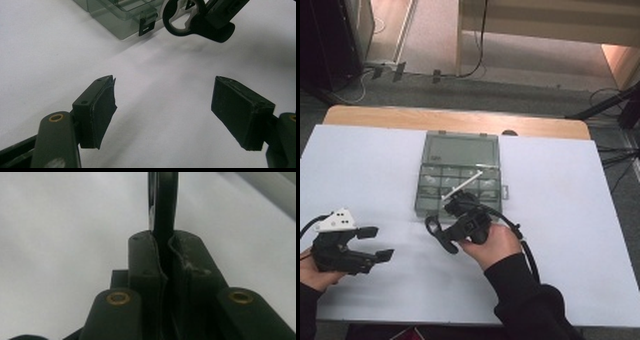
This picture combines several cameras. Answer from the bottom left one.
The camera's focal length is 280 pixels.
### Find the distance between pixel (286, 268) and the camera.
138 millimetres.

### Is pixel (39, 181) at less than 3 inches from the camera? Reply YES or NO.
NO.

